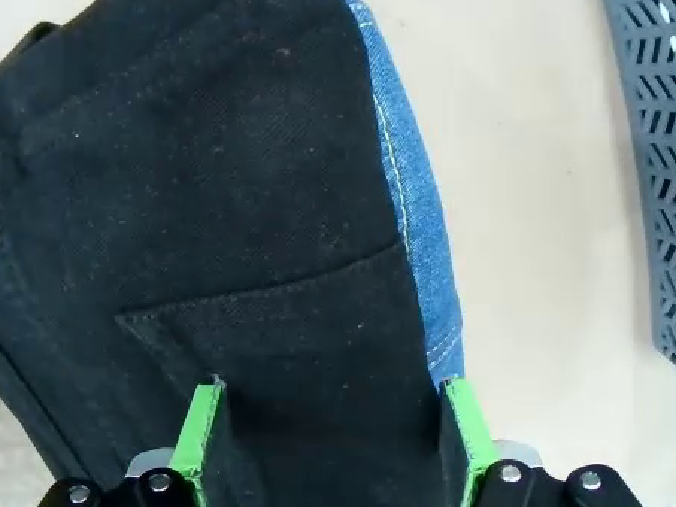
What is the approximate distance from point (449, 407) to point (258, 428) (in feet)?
0.179

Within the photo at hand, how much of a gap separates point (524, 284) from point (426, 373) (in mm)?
139

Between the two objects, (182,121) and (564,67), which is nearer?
(182,121)

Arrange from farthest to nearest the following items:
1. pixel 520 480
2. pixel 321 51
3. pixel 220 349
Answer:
pixel 220 349
pixel 321 51
pixel 520 480

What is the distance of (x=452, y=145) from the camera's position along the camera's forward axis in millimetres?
237

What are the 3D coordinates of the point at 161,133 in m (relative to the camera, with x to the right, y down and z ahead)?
(-0.042, -0.029, 0.122)

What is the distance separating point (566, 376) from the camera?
28.1 centimetres

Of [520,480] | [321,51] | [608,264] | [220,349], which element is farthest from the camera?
[608,264]

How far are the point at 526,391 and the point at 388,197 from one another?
19.6cm

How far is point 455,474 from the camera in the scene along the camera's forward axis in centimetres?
11.8

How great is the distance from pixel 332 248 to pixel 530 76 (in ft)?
0.524

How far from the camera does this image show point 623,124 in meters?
0.246

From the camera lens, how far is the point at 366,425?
5.77 inches

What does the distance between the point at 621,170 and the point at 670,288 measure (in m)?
0.069

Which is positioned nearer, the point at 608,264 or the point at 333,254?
the point at 333,254

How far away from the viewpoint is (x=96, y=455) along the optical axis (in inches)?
6.65

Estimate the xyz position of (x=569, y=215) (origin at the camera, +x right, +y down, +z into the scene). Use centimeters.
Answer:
(11.6, -1.8, 25.4)

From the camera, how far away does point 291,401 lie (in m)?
0.144

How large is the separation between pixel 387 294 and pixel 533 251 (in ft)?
0.491

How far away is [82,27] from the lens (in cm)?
11.7

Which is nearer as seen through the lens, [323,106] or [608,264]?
[323,106]

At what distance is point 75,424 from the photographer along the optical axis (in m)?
0.163

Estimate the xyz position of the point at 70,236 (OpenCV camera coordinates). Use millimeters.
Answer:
(-72, -4, 133)
